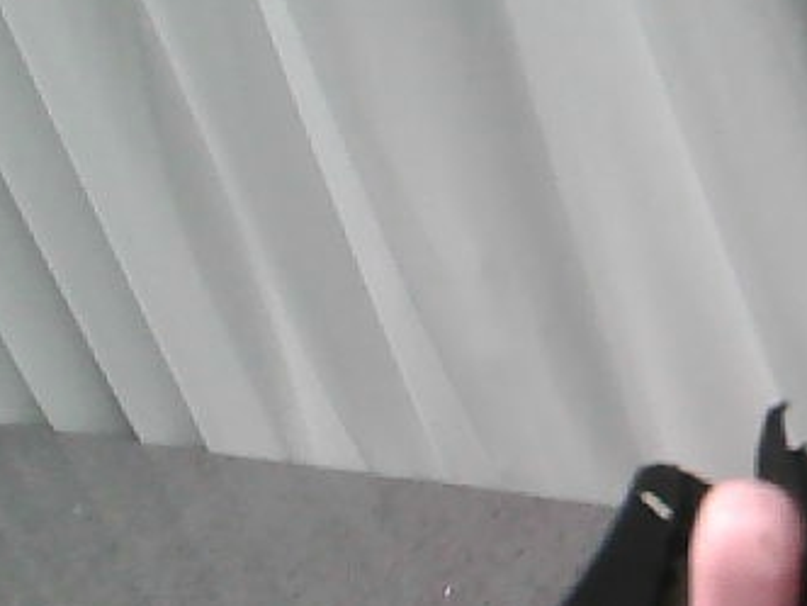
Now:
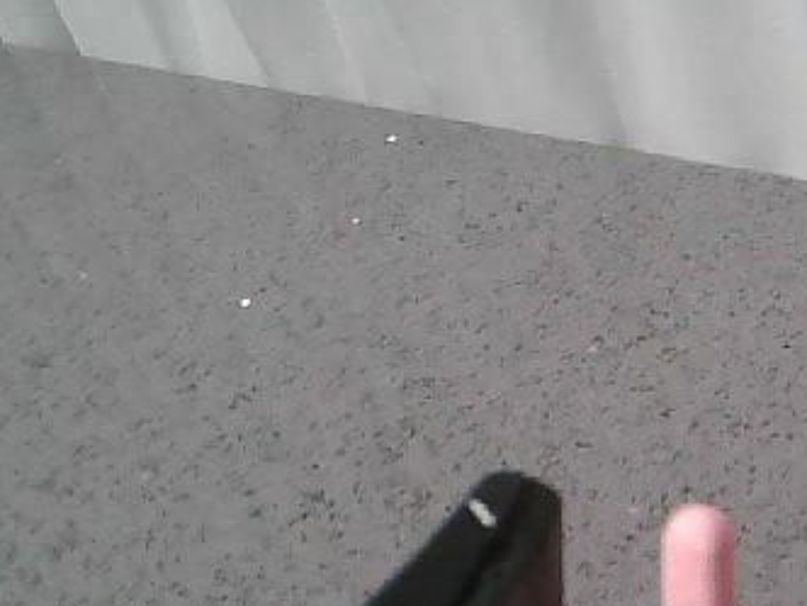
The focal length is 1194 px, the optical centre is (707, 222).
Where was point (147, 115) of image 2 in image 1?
[270, 504]
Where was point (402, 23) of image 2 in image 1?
[478, 421]
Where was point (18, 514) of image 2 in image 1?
out of view
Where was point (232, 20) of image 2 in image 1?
[339, 421]
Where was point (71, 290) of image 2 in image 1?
out of view
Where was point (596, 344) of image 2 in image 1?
out of view
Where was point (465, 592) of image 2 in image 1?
on the gripper
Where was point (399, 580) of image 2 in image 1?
on the gripper
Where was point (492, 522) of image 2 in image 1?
on the gripper
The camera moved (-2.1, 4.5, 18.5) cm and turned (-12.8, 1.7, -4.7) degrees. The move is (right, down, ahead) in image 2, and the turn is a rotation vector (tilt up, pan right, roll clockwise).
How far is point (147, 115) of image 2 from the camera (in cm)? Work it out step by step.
Match in image 1: (270, 504)
Lens distortion: small
With the camera's turn undone = (270, 504) rotated by (12.8, -1.7, 4.7) degrees = (230, 197)
Parallax in x = 230 - 147 = 83 px
Pixels from centre = 230 - 707 = -477 px
Depth = (focal length * move right - pixels from centre * move ahead) / parallax = (1194 * (-2.1) - (-477) * 18.5) / 83 = (-2507.4 - (-8824.5)) / 83 = 6317.1 / 83 = 76.1 cm
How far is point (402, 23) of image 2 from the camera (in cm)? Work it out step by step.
Match in image 1: (478, 421)
Lens distortion: small
With the camera's turn undone = (478, 421) rotated by (12.8, -1.7, 4.7) degrees = (439, 132)
Parallax in y = 132 - 23 = 109 px
Pixels from centre = 132 - 222 = -90 px
Depth = (focal length * move down - pixels from centre * move ahead) / parallax = (1194 * 4.5 - (-90) * 18.5) / 109 = (5373 - (-1665)) / 109 = 7038 / 109 = 64.6 cm
